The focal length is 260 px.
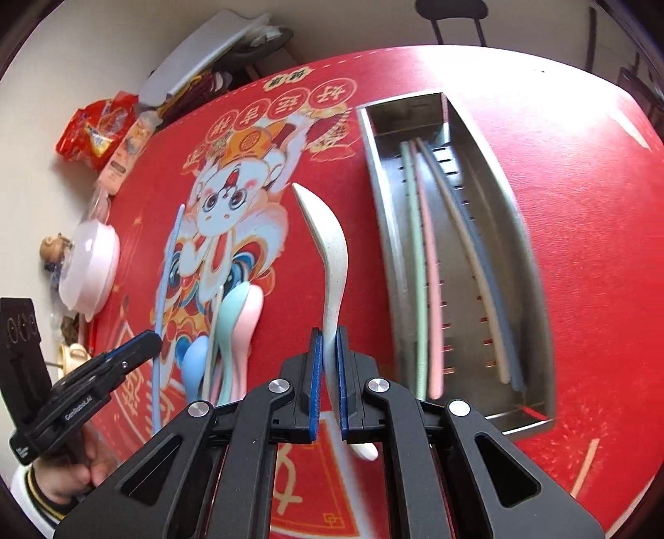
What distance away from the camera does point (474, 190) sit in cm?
18.3

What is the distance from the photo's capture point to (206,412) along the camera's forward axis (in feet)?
0.203

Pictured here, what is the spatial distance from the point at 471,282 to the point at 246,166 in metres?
0.294

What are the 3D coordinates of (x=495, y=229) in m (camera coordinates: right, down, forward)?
(0.130, -0.036, 0.166)

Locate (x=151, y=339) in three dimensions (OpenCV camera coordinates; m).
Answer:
(-0.139, 0.050, 0.163)

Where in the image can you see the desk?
[581, 207]

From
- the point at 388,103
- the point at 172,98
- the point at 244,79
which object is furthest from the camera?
the point at 244,79

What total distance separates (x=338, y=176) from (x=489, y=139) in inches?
6.43

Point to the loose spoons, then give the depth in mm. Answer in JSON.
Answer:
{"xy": [236, 332], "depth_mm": 204}

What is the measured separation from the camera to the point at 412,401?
0.219 feet

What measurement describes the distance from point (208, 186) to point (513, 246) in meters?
0.369

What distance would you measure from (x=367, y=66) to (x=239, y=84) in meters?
0.749

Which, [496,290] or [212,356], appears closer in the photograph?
[496,290]

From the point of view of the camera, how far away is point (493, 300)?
0.155 meters

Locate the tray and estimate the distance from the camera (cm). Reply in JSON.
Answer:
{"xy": [535, 290], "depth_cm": 11.4}

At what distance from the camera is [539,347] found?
0.110 meters

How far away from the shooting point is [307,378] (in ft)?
0.268

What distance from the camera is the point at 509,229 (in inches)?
5.52

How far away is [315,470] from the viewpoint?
0.164 meters

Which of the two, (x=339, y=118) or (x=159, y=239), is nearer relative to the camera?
(x=339, y=118)
